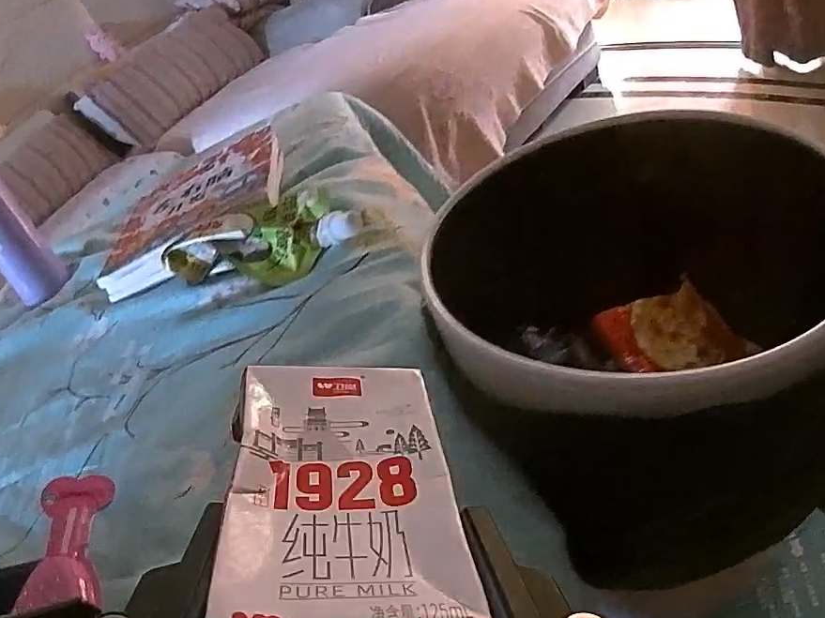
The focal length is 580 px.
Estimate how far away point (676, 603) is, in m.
0.277
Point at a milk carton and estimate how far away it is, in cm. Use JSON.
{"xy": [348, 603], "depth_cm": 8.8}
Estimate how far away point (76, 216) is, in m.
1.578
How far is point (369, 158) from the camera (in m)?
0.446
